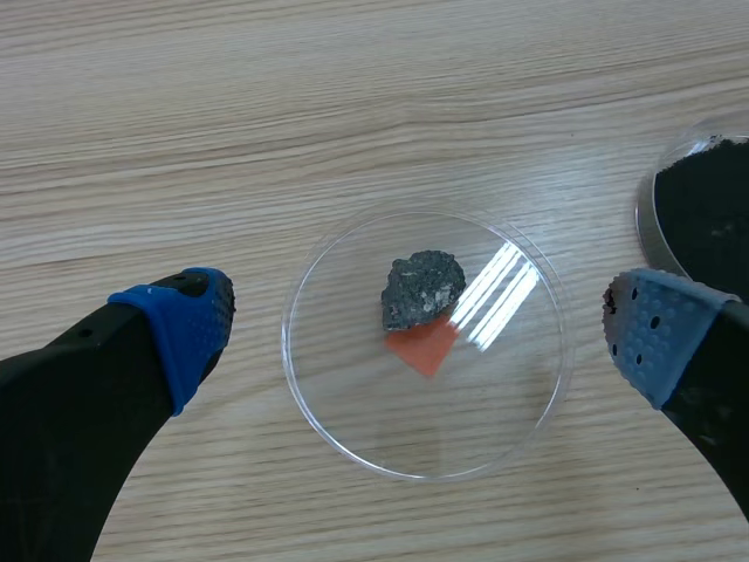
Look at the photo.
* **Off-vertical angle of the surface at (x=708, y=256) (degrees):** 87 degrees
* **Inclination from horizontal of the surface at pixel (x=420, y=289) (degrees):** 10 degrees
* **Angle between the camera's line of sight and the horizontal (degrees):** 68 degrees
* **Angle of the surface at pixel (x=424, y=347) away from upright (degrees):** 89 degrees
